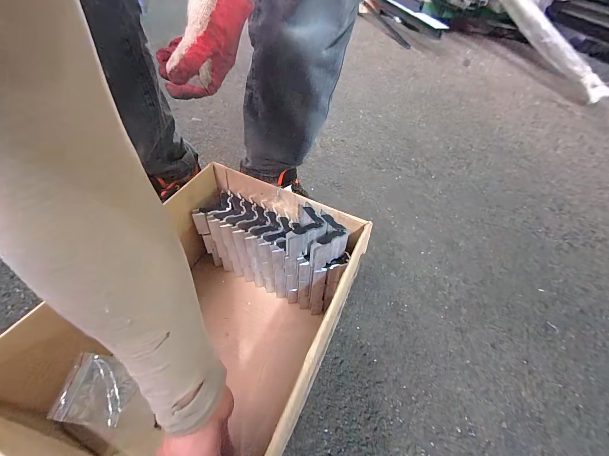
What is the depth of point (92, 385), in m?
0.359
